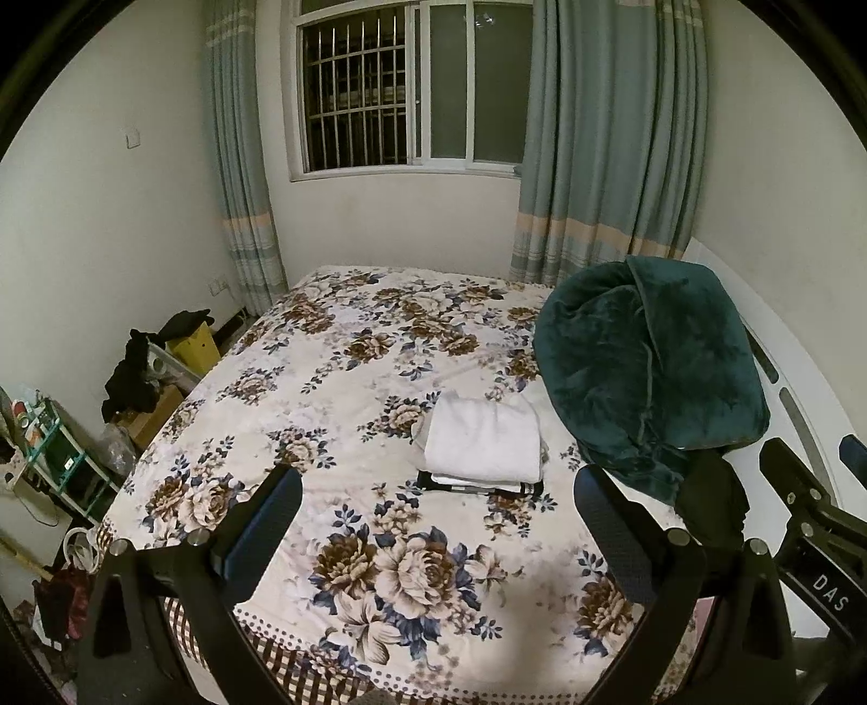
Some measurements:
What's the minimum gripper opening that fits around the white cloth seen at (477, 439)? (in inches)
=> 9.3
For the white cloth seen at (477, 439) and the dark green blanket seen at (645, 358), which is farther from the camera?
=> dark green blanket
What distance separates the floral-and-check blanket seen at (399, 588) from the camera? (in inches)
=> 22.1
